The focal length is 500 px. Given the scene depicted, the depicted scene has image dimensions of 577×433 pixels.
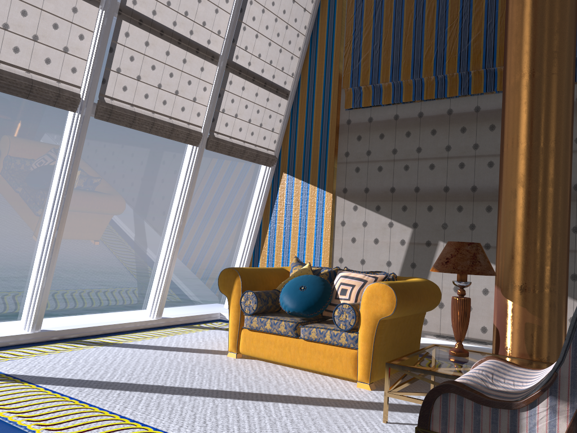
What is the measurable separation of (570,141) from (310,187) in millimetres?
3597

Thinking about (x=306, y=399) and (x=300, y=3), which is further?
(x=300, y=3)

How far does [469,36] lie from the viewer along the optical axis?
5587mm

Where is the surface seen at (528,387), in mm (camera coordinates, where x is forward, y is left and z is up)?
(2152, -989, -711)

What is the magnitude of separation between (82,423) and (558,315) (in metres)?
3.16

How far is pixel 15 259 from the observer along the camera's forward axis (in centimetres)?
2408

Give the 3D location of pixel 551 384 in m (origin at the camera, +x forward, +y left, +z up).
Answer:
(1.86, -0.94, -0.60)

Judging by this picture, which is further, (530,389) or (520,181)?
(520,181)

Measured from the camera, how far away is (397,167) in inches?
240

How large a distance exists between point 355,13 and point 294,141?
5.98ft

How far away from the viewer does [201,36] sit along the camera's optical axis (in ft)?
17.9

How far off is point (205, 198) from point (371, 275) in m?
27.2

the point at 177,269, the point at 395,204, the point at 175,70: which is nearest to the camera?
the point at 175,70

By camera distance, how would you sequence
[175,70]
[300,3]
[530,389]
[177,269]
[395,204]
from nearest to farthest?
[530,389], [175,70], [395,204], [300,3], [177,269]

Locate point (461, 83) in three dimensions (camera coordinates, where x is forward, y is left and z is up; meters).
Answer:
(5.68, -1.84, 1.57)

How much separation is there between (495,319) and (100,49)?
4.09 m

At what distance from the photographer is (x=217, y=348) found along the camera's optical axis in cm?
495

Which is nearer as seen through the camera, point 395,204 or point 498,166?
point 498,166

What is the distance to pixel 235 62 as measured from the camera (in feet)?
19.6

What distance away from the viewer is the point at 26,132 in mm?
24300

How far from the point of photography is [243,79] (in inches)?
242

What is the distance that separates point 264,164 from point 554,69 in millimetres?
4033

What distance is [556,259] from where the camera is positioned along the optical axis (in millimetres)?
3535
